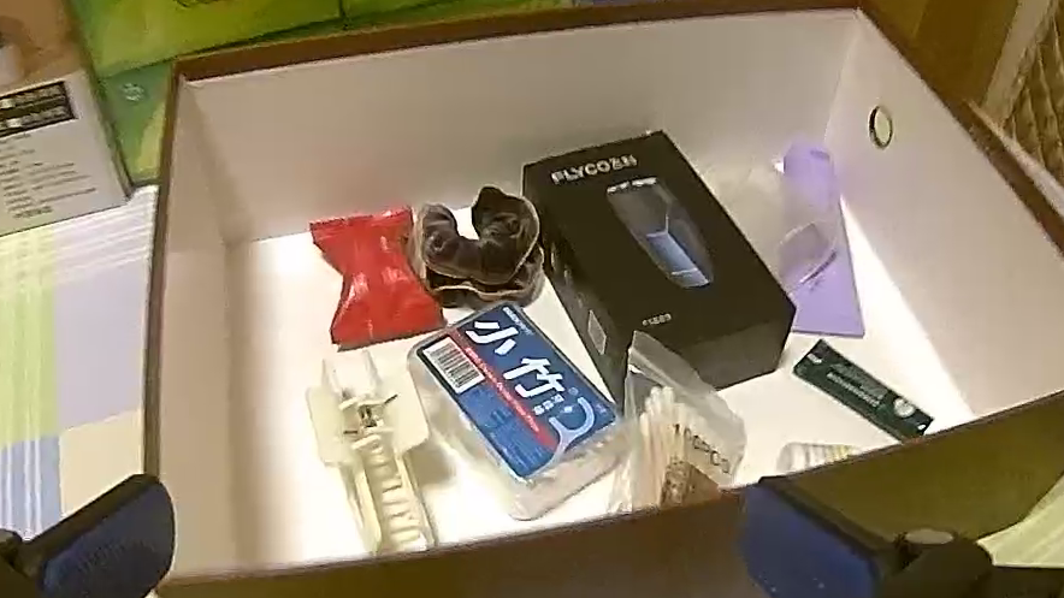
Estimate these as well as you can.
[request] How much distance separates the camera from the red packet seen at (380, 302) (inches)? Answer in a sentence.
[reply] The camera's distance to the red packet seen at (380, 302) comes out to 16.2 inches.
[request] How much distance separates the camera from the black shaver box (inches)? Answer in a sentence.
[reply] The camera's distance to the black shaver box comes out to 15.5 inches.
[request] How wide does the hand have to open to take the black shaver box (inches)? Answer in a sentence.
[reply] The breadth of the black shaver box is about 3.5 inches.
